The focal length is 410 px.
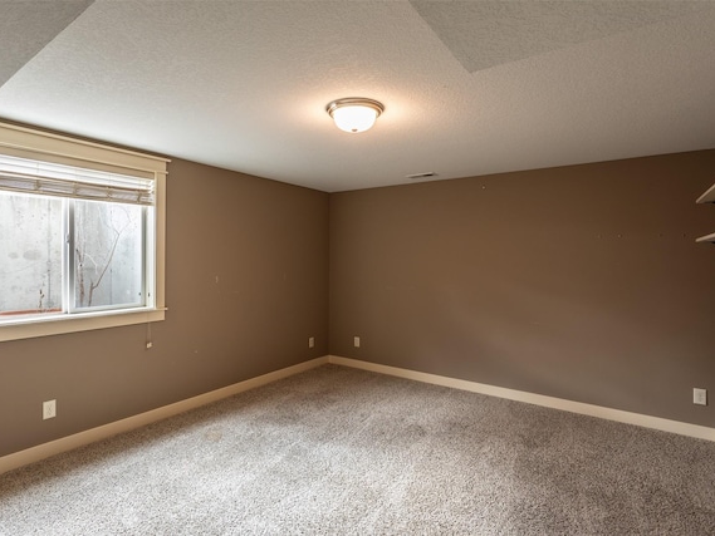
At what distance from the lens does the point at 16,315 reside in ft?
8.72

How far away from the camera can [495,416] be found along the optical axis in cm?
357

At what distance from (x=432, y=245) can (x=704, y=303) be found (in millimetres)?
2323

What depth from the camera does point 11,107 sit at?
7.58 ft

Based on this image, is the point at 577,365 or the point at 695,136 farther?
the point at 577,365

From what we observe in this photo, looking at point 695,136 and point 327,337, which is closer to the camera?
point 695,136

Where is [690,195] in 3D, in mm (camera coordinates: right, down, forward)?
(2594, -569, 3229)

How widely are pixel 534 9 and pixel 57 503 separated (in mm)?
3118

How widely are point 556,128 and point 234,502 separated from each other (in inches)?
118

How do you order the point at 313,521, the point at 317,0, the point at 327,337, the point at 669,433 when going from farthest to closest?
the point at 327,337, the point at 669,433, the point at 313,521, the point at 317,0

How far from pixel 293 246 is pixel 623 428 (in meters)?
3.57

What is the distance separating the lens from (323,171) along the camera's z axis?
400 cm

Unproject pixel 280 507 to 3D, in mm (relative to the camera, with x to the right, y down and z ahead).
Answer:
(-418, 1304, 2198)

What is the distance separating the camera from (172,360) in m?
3.49

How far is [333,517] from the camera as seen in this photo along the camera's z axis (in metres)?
2.12

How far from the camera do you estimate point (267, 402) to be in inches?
149

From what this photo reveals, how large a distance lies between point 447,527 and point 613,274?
2.61 m

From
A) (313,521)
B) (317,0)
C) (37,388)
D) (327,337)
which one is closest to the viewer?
(317,0)

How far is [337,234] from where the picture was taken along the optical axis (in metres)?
5.21

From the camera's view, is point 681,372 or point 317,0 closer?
point 317,0

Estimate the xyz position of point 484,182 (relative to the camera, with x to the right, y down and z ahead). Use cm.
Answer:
(129, -87, 418)

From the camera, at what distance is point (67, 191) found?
2821 millimetres

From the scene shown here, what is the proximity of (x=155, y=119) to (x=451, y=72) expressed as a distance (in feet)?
5.97
